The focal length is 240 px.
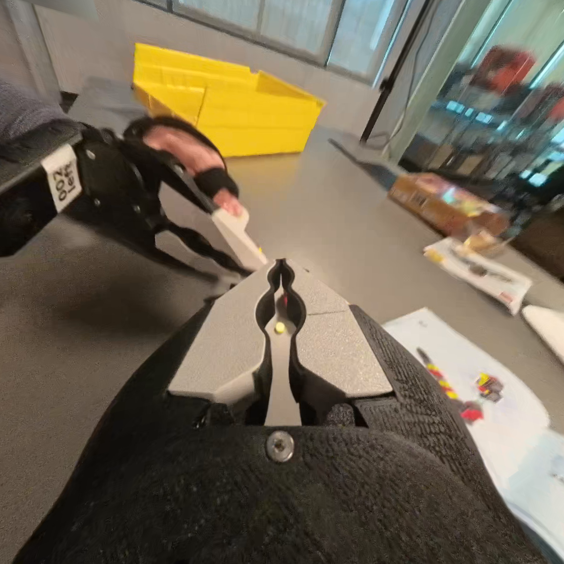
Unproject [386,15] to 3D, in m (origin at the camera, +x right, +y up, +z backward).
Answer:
(1.101, 2.803, -2.488)

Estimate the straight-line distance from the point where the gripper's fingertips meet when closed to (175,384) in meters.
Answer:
0.10

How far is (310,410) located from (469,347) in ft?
0.62

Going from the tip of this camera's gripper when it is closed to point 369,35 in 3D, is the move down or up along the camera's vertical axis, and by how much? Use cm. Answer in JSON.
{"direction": "up", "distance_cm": 265.1}

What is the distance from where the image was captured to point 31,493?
11.1 centimetres

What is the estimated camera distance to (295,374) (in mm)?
77

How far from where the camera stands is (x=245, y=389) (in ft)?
0.23

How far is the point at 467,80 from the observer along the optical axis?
278.8 centimetres

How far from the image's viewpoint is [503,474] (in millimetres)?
163

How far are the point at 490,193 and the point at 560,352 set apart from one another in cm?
501.6

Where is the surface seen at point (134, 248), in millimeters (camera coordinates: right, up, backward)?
(-142, 32, -228)

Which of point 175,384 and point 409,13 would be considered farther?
point 409,13

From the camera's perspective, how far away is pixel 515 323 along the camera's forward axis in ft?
1.00

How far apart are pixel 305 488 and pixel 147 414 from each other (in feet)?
0.14

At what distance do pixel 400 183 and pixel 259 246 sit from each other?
37.2 cm

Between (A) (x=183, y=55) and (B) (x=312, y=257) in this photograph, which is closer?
(B) (x=312, y=257)

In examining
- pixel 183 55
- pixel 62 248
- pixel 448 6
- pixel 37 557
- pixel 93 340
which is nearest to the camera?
pixel 37 557

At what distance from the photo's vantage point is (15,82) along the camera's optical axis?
5.802ft

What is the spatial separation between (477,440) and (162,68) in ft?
2.19

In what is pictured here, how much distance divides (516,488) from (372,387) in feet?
0.65

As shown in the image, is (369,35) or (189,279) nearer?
(189,279)

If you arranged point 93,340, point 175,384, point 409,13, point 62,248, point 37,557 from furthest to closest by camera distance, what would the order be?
1. point 409,13
2. point 62,248
3. point 93,340
4. point 175,384
5. point 37,557

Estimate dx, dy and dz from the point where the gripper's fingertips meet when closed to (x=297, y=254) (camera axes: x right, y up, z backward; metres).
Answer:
(0.019, 0.019, -0.134)

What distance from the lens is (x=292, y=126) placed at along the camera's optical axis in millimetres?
473

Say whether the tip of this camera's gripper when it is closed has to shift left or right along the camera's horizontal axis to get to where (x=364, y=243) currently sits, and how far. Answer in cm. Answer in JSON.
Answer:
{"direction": "right", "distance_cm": 12.2}

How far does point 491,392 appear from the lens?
20.0 cm

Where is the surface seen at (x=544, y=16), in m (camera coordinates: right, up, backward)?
(3.337, 3.378, -3.005)
